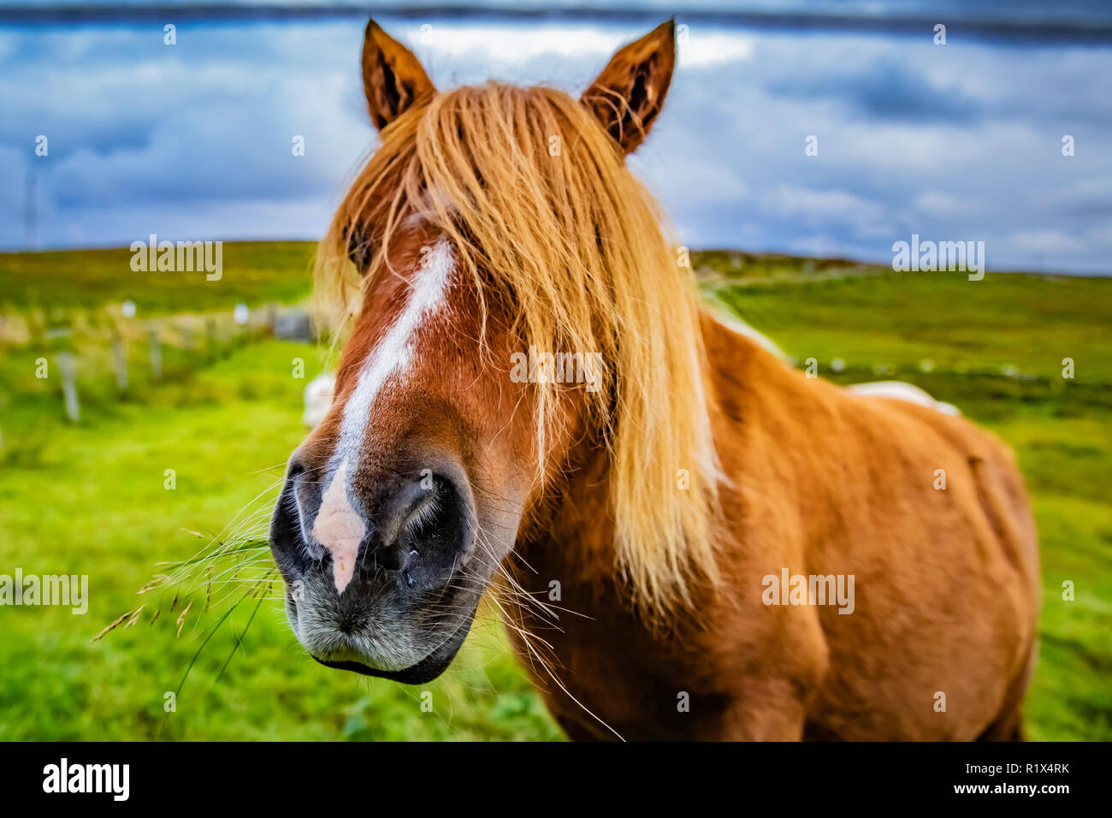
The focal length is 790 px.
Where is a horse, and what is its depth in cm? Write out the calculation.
Position in the image: (626, 454)
Edge pixels: (332, 232), (1010, 738)
Span in the image = sqrt((1010 - 332)^2 + (738 - 232)^2) = 846 px
Actual span ≈ 85.0 cm
Depth = focal length * actual span / span in the image = 790 * 85.0 / 846 = 79.4 cm
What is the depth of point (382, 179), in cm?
76.4
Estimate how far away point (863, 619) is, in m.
0.968
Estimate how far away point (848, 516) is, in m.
0.982
